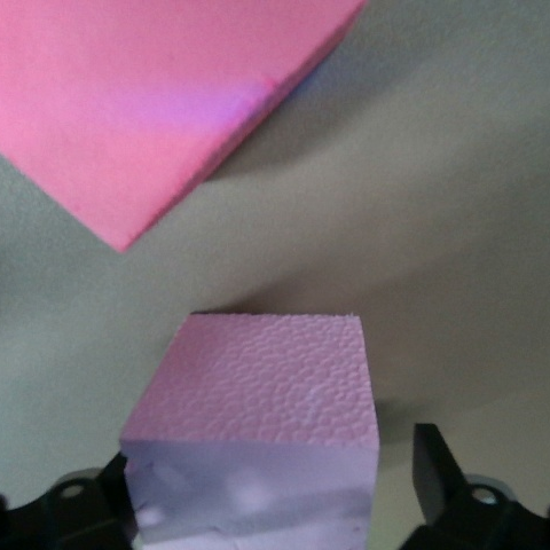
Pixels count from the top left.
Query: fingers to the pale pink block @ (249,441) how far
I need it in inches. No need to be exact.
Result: 3 inches
